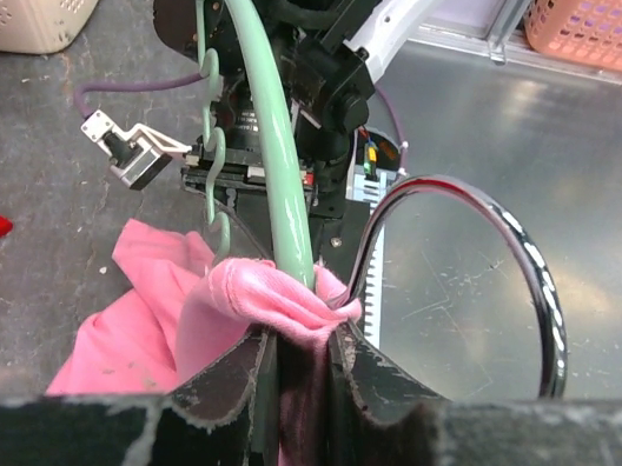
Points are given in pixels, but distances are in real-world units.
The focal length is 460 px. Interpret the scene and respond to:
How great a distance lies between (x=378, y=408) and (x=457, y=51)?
75.2 cm

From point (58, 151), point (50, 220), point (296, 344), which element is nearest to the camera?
point (296, 344)

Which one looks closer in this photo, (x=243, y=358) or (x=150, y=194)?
(x=243, y=358)

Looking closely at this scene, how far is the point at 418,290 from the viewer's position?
19.14 inches

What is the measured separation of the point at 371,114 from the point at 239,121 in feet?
1.001

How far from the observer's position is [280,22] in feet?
1.114

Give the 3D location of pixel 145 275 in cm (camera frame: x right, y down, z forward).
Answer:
(-14.8, 3.9, 40.9)

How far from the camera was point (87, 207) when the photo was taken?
0.482 meters

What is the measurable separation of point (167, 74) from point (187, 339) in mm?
538

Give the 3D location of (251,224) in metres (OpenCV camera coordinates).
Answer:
(-0.047, -0.007, 0.369)

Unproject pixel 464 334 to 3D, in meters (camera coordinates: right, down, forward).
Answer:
(0.157, 0.104, 0.465)

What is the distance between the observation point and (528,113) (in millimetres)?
663

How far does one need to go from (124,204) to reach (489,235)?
0.412 meters

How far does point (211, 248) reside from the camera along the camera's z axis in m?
0.471

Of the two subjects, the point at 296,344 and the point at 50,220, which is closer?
the point at 296,344

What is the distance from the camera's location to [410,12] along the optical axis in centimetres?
43.5

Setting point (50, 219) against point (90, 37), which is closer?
point (50, 219)

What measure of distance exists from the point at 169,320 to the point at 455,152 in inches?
16.32

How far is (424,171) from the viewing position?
0.575 meters

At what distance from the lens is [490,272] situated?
51.0 cm

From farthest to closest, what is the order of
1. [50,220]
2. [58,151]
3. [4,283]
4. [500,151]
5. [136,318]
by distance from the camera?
[500,151] → [58,151] → [50,220] → [4,283] → [136,318]

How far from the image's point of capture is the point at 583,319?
1.627 ft

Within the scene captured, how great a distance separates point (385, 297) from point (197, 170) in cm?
23.7
